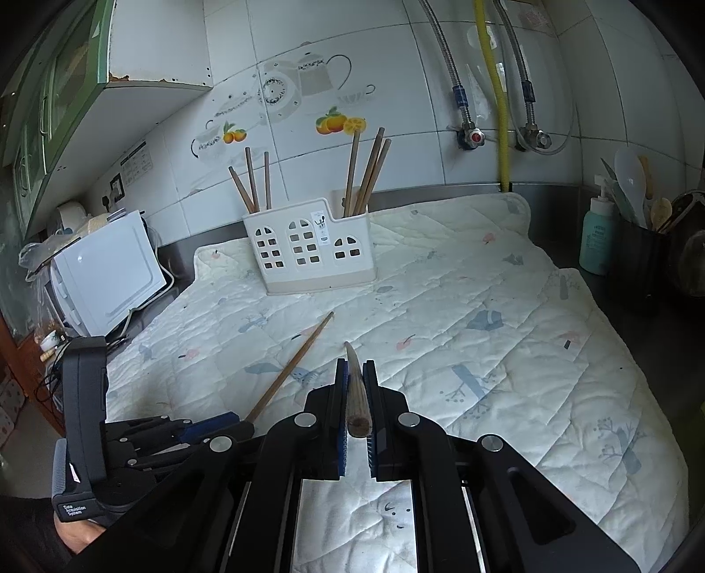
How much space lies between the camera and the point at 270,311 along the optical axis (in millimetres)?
399

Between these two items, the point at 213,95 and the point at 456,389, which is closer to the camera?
the point at 456,389

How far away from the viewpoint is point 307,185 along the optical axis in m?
0.533

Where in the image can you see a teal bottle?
[596, 238]

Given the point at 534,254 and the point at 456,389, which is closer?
the point at 456,389

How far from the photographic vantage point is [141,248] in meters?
0.569

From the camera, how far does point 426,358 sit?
25.1cm

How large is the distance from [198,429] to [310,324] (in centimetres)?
19.8

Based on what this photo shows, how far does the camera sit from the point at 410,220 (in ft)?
1.615

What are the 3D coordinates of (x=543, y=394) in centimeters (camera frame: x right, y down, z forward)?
(16.0, 7.8, 17.4)

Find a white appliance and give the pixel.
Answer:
[105, 273]

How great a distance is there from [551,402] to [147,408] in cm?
42.8

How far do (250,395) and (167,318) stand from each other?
352mm

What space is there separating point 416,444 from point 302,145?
22.25 inches

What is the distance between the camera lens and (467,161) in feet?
1.449

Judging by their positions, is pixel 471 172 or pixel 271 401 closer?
pixel 271 401

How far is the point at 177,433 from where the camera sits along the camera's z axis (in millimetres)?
168

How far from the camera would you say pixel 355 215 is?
1.222 ft

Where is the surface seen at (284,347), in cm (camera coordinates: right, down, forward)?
(-8.1, 5.7, 31.5)
